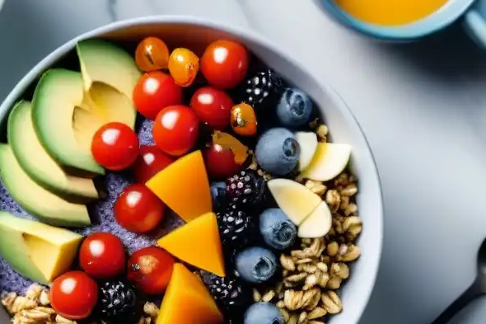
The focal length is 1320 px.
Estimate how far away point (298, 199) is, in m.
0.513
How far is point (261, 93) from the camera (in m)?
0.518
